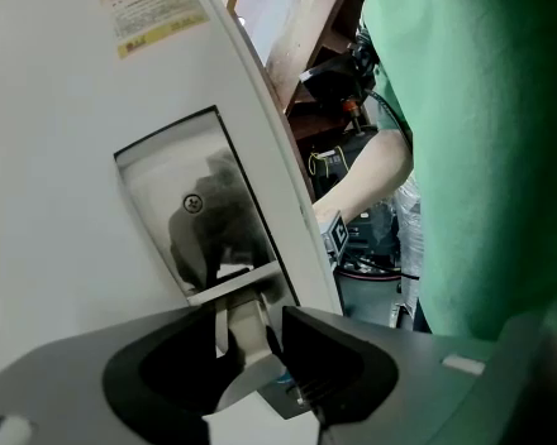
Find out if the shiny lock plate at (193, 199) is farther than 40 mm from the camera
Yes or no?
yes
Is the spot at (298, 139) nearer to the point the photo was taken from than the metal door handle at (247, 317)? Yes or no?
no
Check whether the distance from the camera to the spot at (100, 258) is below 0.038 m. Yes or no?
no
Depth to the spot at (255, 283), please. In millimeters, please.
95 mm
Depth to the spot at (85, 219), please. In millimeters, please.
67 mm
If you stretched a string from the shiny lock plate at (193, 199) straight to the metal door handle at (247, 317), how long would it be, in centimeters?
6.6 cm
